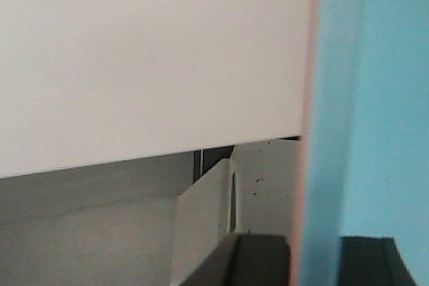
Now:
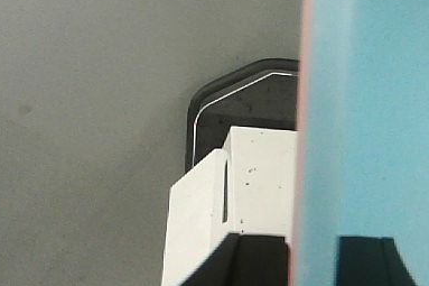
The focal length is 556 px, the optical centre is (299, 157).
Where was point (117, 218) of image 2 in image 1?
[124, 231]
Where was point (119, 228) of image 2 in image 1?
[126, 242]
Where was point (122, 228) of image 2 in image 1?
[130, 242]
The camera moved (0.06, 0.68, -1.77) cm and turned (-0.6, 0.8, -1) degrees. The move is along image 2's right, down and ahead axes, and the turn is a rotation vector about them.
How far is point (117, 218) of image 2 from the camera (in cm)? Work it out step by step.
Match in image 1: (124, 231)
Lens distortion: small
Without the rotation = (124, 231) rotated by (0.6, -0.8, 1) degrees = (114, 222)
Disparity in y = 222 - 218 = 4 px, too small to triangulate
Depth ≈ 107.3 cm
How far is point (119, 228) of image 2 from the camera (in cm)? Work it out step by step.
Match in image 1: (126, 242)
Lens distortion: small
Without the rotation = (126, 242) rotated by (0.6, -0.8, 1) degrees = (116, 233)
Disparity in y = 233 - 228 = 5 px, too small to triangulate
Depth ≈ 108.2 cm
